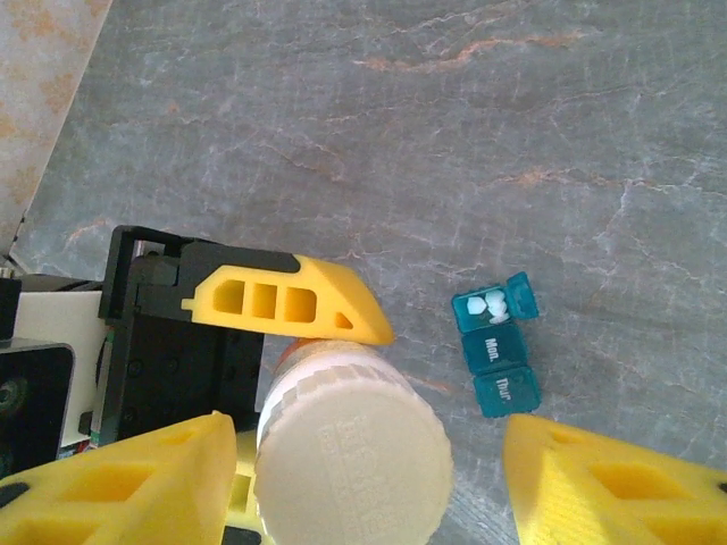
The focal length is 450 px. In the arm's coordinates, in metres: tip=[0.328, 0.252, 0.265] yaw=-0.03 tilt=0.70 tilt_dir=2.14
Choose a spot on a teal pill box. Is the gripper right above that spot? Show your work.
Teal pill box: pixel (496, 345)
Where the gripper would land: (369, 435)
Offset right in the picture ~ -0.009 m (measured in the arm's xy plane; from this camera angle, the point appears right of the landing spot)
Offset up in the picture ~ 0.006 m
Picture right, in the arm's axes = (cos(yaw), sin(yaw)) = (cos(-0.03), sin(-0.03)) = (1.000, -0.030)
Picture up, in the arm's axes = (-sin(yaw), cos(yaw)) = (0.030, 1.000)
Move = offset right * picture right + offset up * picture up = -0.009 * (1.000, -0.030) + 0.006 * (0.030, 1.000) = (-0.009, 0.006) m
Target = tip + move = (0.328, 0.252) + (-0.009, 0.006) = (0.319, 0.258) m
Length of the move = sqrt((-0.009)**2 + 0.006**2) = 0.011 m
Lined up (within 0.02 m)? 0.011 < 0.02, so yes
